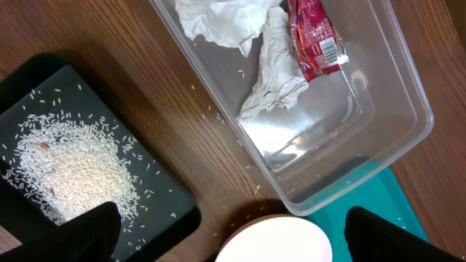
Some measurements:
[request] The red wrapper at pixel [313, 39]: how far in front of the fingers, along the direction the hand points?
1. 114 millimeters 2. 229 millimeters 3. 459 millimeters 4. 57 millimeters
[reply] 2.
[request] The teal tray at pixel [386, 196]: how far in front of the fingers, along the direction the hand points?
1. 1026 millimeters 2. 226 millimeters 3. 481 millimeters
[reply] 2.
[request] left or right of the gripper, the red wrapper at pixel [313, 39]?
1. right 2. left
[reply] 1.
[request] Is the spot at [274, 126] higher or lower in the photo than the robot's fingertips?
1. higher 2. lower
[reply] 1.
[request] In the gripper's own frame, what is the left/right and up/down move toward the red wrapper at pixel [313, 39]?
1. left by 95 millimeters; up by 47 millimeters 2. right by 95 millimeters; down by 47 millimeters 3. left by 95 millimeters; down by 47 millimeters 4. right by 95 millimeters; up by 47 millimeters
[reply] 4.
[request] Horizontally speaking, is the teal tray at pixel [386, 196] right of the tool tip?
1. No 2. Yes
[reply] 2.
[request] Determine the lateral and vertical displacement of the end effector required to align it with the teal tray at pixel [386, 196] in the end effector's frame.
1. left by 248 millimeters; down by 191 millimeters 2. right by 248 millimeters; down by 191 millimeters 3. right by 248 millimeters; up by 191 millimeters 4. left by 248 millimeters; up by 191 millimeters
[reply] 2.
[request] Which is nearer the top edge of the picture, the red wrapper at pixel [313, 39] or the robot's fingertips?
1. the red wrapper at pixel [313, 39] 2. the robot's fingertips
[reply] 1.
